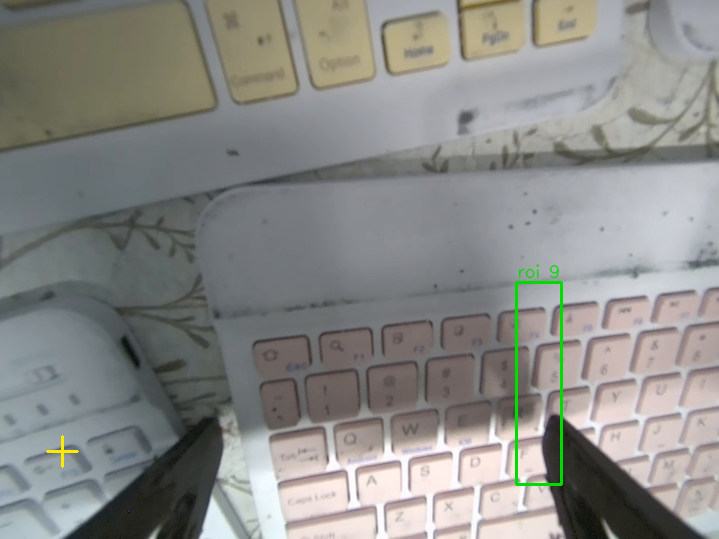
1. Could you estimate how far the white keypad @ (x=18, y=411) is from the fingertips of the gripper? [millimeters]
~96 millimeters
